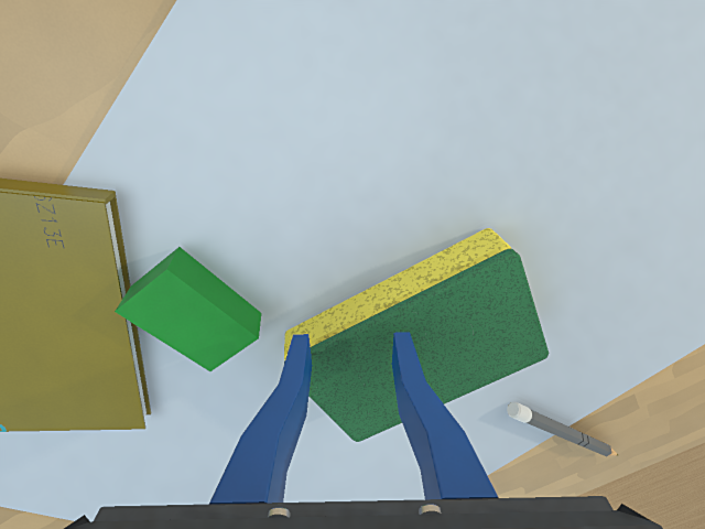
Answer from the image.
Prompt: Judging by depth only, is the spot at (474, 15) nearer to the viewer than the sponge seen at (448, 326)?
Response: yes

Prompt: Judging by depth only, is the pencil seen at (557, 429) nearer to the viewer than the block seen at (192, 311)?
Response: no

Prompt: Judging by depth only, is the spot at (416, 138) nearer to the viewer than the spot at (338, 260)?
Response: yes

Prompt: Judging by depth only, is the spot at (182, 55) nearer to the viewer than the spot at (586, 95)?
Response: yes

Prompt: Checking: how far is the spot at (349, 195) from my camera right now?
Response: 0.145 m

